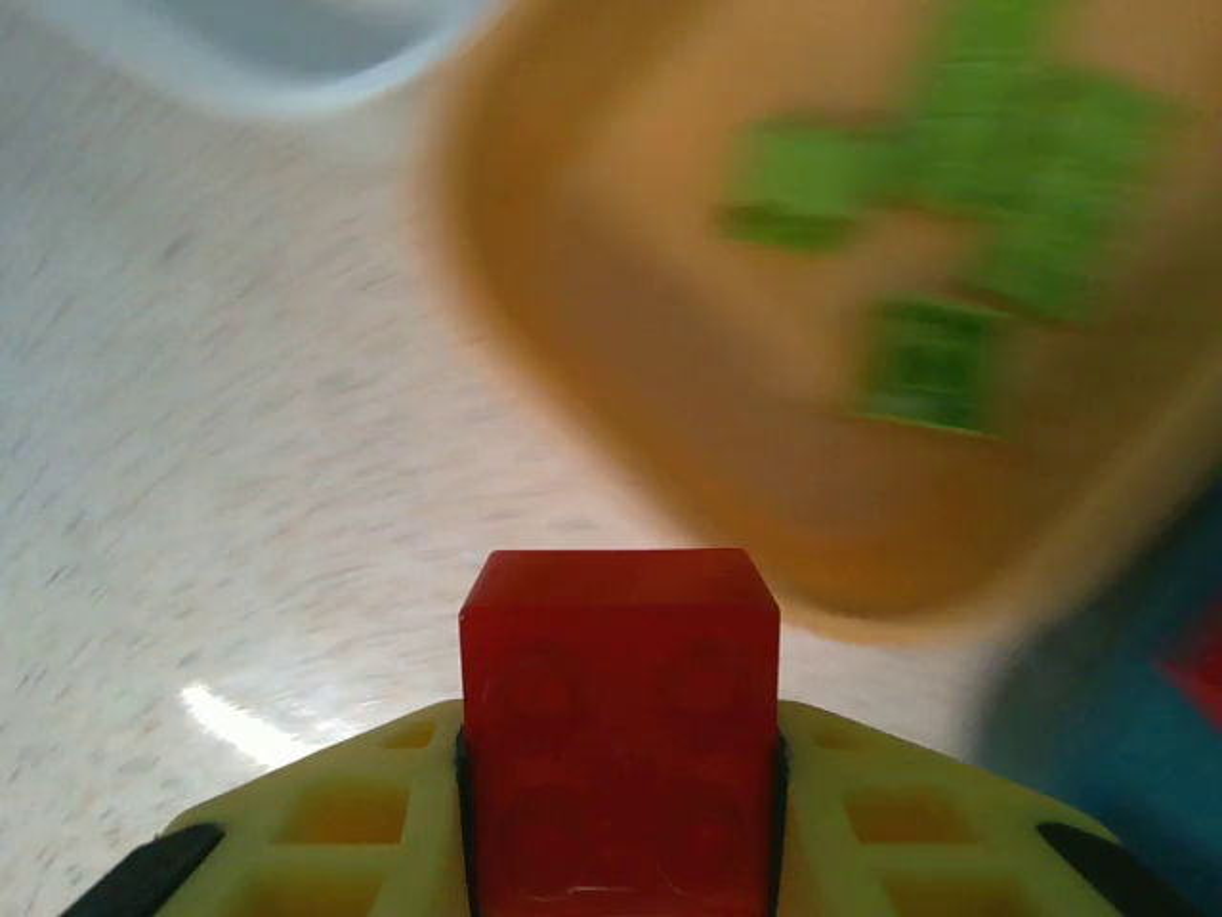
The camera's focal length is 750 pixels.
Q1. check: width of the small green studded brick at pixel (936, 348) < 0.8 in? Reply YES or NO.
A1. NO

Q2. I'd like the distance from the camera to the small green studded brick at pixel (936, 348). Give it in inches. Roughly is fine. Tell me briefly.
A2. Close to 7 in.

